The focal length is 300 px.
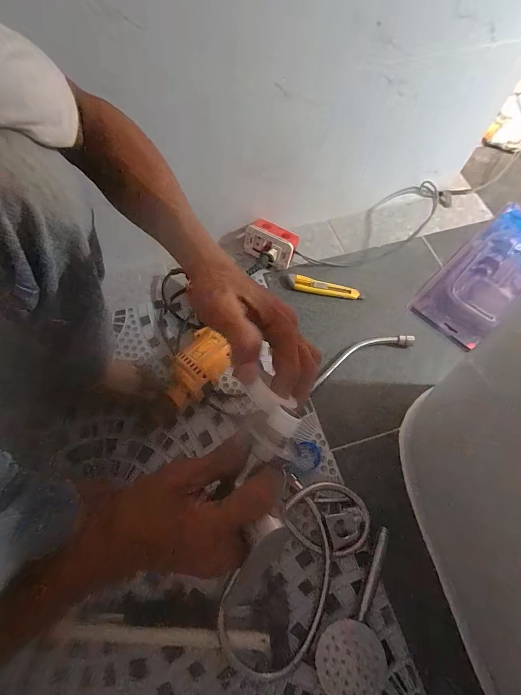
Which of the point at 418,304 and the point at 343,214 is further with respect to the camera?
the point at 343,214

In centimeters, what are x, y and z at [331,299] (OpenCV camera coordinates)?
(14.8, -9.3, 64.2)

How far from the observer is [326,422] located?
53.3cm

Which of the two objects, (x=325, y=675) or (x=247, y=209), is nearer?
(x=325, y=675)

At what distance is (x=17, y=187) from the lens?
0.717 ft

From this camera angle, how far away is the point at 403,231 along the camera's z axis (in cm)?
73.2

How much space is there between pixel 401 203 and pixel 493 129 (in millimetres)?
369

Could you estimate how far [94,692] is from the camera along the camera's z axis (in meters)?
0.36

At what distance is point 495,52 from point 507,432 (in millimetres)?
615

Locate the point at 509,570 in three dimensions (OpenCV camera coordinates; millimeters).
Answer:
(347, 315, 402)

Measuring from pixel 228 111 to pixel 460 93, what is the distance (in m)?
0.42

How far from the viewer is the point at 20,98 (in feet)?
0.71

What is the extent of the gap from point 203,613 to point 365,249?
2.452 feet

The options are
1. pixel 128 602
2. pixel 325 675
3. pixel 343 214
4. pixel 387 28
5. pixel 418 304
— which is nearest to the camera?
pixel 325 675

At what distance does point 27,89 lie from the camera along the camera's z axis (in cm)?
21.8

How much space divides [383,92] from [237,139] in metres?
0.25

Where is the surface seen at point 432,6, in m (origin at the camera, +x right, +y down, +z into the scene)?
(0.230, -0.452, 0.451)

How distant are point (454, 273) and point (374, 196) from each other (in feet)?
0.82

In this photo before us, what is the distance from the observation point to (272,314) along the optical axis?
0.22m

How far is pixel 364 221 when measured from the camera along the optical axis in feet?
2.44

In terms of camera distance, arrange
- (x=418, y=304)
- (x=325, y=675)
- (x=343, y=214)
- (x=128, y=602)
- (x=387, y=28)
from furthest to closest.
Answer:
(x=343, y=214) → (x=418, y=304) → (x=387, y=28) → (x=128, y=602) → (x=325, y=675)

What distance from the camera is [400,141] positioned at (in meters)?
0.64

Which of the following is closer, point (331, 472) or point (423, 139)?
point (331, 472)
